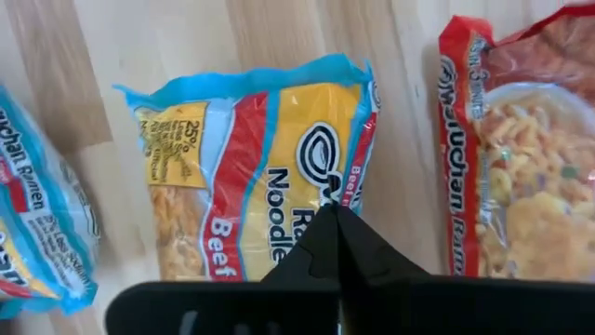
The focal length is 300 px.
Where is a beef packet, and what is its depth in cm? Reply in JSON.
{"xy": [256, 172], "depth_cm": 11.5}
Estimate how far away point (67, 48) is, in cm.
17.3
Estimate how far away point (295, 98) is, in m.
0.111
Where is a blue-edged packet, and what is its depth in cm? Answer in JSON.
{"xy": [37, 223], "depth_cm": 15.3}
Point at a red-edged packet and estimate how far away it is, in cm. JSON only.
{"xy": [516, 150], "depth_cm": 10.5}
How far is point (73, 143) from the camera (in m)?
0.181
